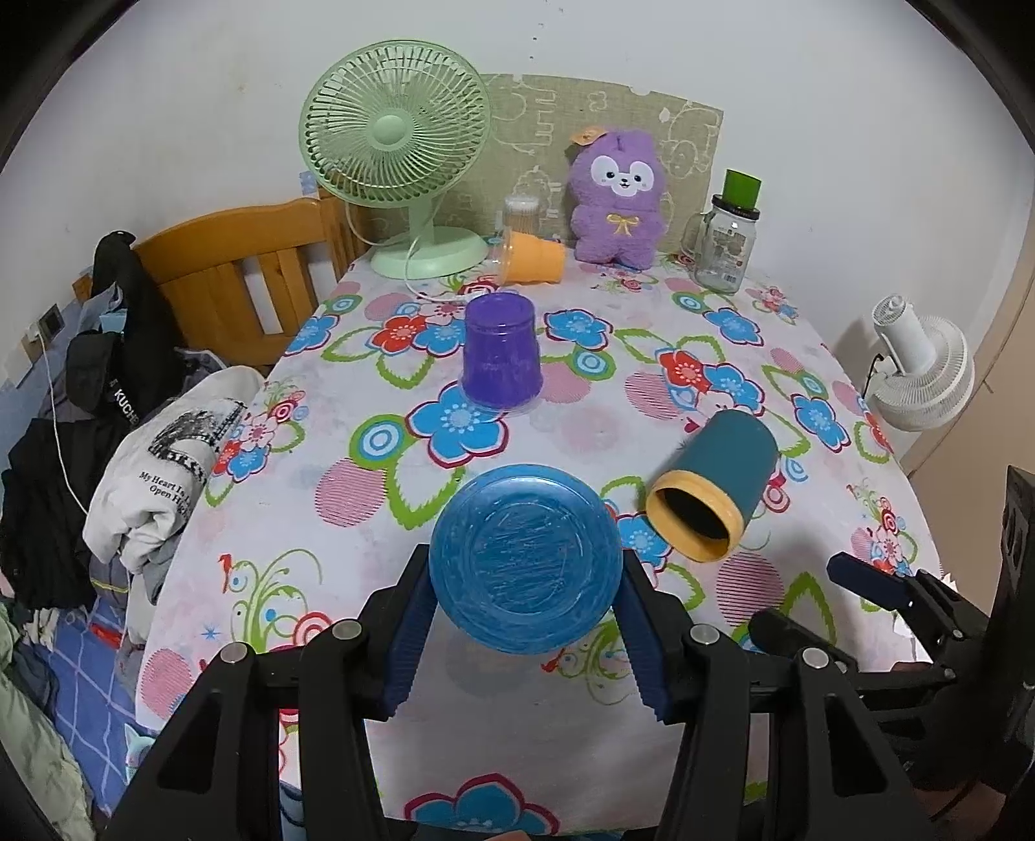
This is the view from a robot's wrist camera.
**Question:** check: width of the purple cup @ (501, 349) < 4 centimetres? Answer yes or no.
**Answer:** no

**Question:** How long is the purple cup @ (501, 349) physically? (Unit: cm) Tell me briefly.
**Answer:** Approximately 9.3 centimetres.

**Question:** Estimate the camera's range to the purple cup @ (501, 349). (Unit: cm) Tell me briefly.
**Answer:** 28.5 centimetres from the camera.

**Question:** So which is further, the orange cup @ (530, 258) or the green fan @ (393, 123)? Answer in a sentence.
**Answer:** The orange cup is the more distant one.

